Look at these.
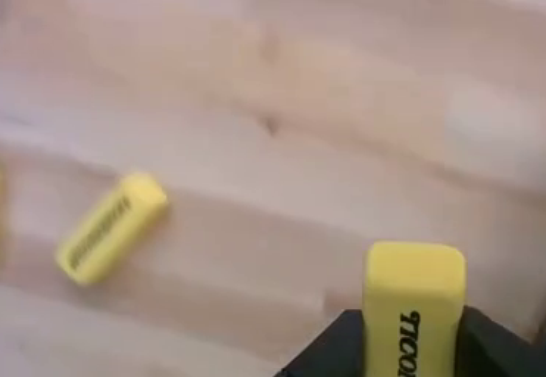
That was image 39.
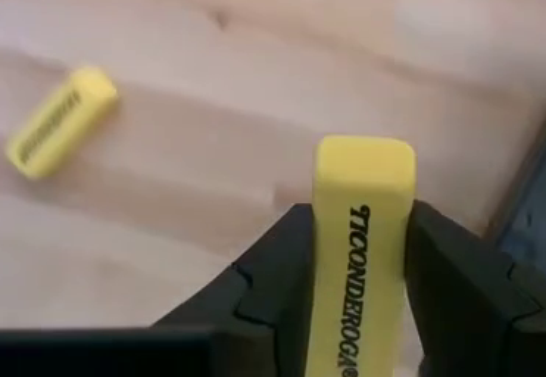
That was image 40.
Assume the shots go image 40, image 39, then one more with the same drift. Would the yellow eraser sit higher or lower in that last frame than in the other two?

lower

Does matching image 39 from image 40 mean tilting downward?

no

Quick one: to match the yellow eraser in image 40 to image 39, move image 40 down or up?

down

